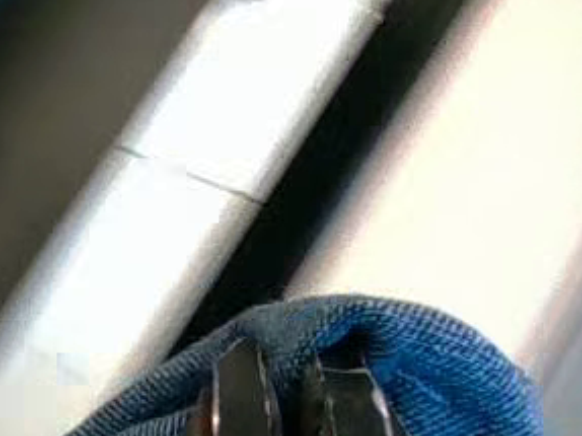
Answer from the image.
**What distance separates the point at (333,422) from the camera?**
0.084 m.

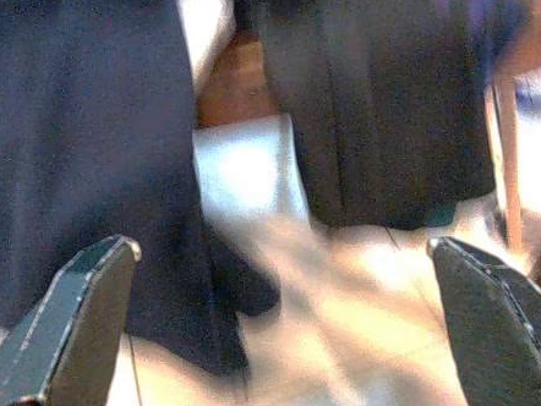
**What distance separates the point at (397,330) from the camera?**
0.938 m.

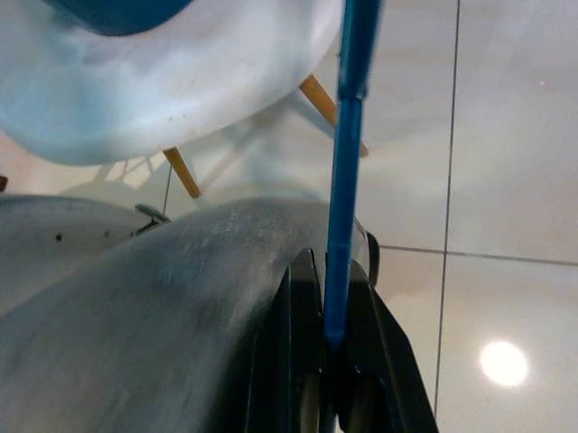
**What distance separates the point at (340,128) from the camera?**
0.067 m.

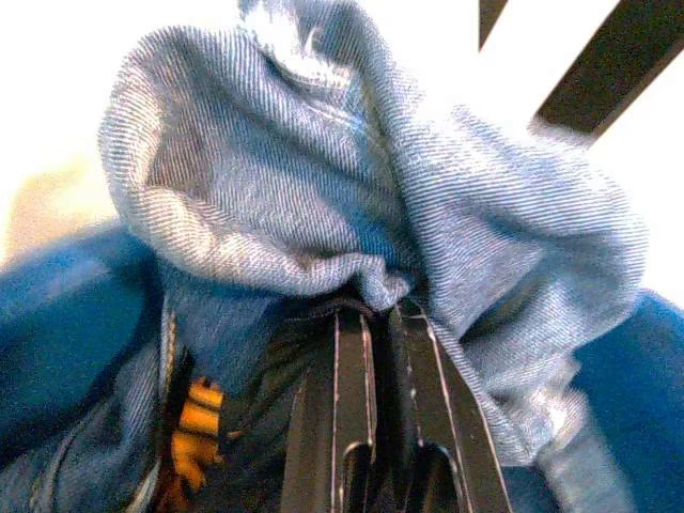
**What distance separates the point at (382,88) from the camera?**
0.079 m.

